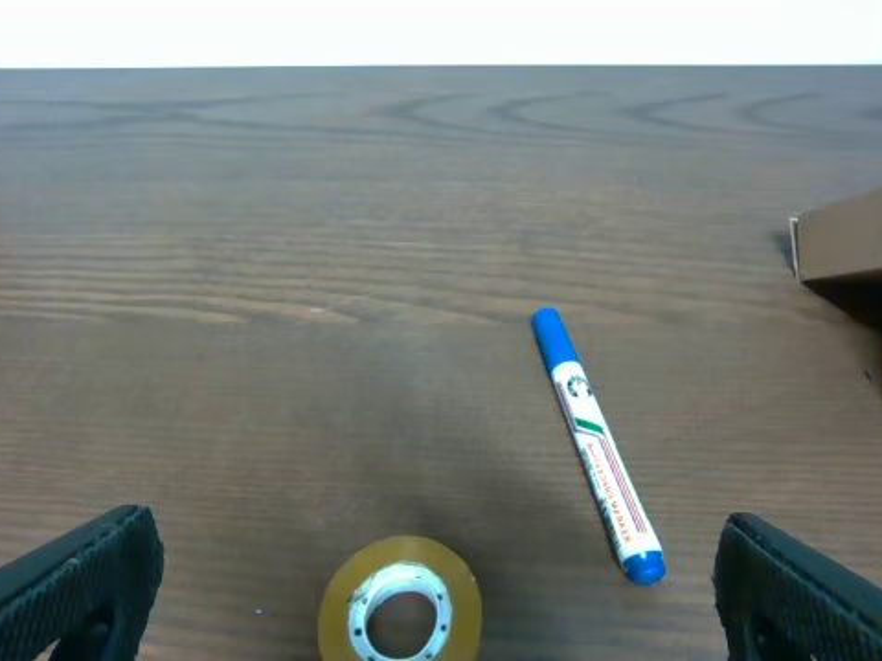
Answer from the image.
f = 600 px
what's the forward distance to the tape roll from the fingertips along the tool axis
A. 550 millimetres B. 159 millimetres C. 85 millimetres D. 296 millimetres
C
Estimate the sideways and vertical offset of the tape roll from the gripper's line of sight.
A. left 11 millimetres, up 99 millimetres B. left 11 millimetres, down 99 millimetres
B
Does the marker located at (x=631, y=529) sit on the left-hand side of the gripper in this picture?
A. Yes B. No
B
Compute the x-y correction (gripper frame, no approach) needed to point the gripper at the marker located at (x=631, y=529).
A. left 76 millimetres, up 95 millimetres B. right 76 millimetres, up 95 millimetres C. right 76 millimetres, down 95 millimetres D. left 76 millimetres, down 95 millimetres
C
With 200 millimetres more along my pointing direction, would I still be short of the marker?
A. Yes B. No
B
